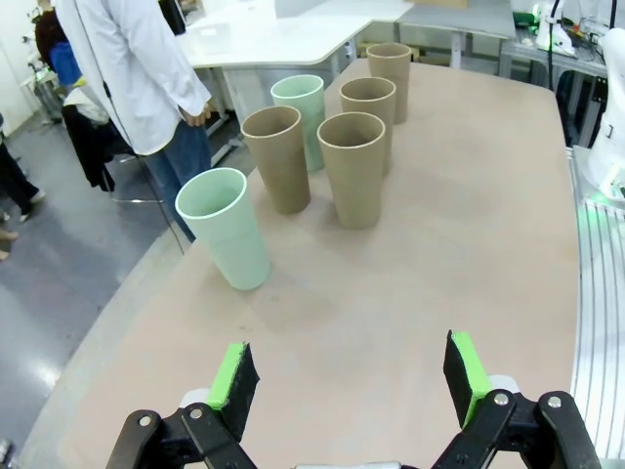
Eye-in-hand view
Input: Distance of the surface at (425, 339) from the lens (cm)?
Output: 41 centimeters
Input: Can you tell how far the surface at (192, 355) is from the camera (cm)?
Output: 44 centimeters
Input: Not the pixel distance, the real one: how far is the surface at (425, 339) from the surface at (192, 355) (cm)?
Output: 30 centimeters
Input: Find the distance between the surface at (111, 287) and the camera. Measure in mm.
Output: 1716 millimeters
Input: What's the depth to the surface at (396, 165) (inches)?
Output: 25 inches
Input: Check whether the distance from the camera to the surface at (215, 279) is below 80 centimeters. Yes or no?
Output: yes
